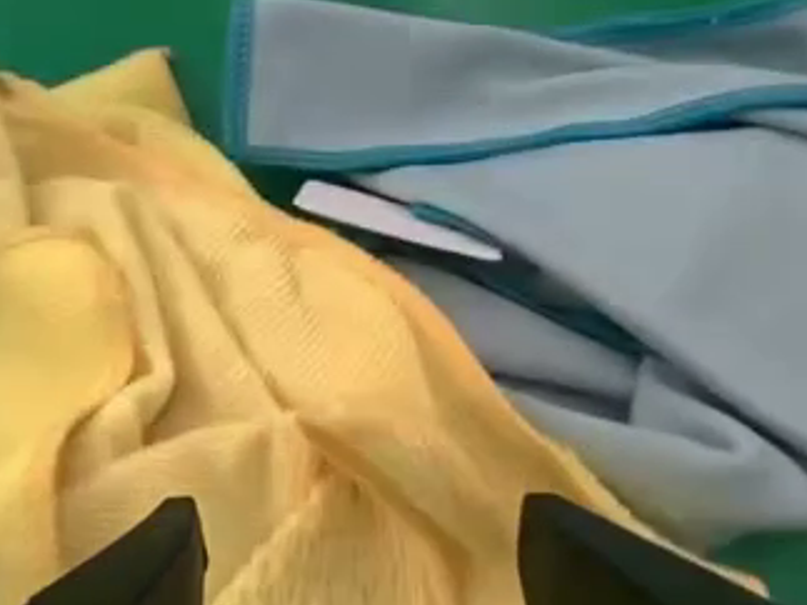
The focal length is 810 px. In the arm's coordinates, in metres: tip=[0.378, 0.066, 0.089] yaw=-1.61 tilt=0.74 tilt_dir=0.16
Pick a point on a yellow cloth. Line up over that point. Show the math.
Yellow cloth: pixel (153, 346)
Spot straight below the gripper: (386, 580)
Gap right in the image ≈ -0.047 m
Gap up in the image ≈ 0.048 m
Image right, in the arm's axes = (cos(yaw), sin(yaw)) = (cos(-1.61), sin(-1.61)) = (-0.039, -0.999)
Image up, in the arm's axes = (-sin(yaw), cos(yaw)) = (0.999, -0.039)
Move = gap right × image right + gap up × image up = -0.047 × (-0.039, -0.999) + 0.048 × (0.999, -0.039) = (0.050, 0.045) m
Goal = tip + move = (0.378, 0.066) + (0.050, 0.045) = (0.428, 0.111) m
Length of the move = √(0.050² + 0.045²) = 0.067 m
Already lined up (within 0.02 m)? 0.067 ≥ 0.02, so no
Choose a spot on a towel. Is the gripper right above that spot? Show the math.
Towel: pixel (785, 183)
Spot straight below the gripper: (386, 580)
Gap right in the image ≈ 0.095 m
Gap up in the image ≈ 0.091 m
Image right, in the arm's axes = (cos(yaw), sin(yaw)) = (cos(-1.61), sin(-1.61)) = (-0.039, -0.999)
Image up, in the arm's axes = (-sin(yaw), cos(yaw)) = (0.999, -0.039)
Move = gap right × image right + gap up × image up = 0.095 × (-0.039, -0.999) + 0.091 × (0.999, -0.039) = (0.087, -0.098) m
Goal = tip + move = (0.378, 0.066) + (0.087, -0.098) = (0.465, -0.032) m
Length of the move = √(0.087² + (-0.098)²) = 0.131 m
Lined up (within 0.02 m)? 0.131 ≥ 0.02, so no
